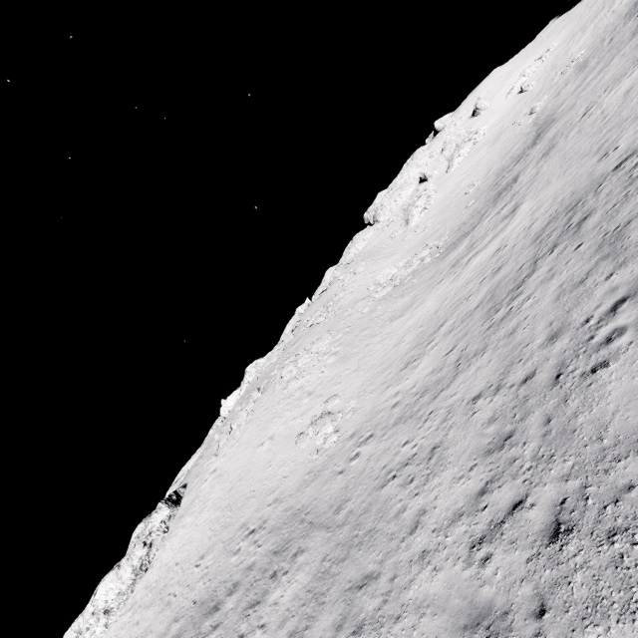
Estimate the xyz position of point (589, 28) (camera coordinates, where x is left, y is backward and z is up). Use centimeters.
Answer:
(-4181, -4928, 4489)

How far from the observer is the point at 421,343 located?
64.9 ft

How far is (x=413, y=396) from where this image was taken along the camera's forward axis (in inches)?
617

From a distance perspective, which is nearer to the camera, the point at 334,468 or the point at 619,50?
the point at 334,468

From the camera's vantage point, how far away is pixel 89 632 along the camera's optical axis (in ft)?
78.1

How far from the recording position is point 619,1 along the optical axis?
150 feet

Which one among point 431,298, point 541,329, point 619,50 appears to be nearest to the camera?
point 541,329

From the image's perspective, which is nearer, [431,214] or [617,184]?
[617,184]

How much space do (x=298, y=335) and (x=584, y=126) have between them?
3412 cm

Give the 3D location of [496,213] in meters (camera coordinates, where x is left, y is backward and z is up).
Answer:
(-14.69, -26.33, 8.68)

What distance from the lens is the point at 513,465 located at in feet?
26.5

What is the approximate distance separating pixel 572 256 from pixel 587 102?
2564 centimetres

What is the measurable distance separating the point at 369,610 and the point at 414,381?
1015cm

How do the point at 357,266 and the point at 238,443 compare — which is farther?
the point at 357,266

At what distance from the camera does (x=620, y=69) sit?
1024 inches

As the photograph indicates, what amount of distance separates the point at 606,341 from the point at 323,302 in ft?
133

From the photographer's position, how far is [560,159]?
22547 millimetres

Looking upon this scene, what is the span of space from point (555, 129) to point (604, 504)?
3727 cm

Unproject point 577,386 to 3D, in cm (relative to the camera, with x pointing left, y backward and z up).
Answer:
(-656, -809, -171)

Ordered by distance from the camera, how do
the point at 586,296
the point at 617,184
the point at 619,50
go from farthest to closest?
the point at 619,50
the point at 617,184
the point at 586,296

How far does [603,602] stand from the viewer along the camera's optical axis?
486 cm

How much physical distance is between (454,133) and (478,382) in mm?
75085

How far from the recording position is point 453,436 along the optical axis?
10.9 meters
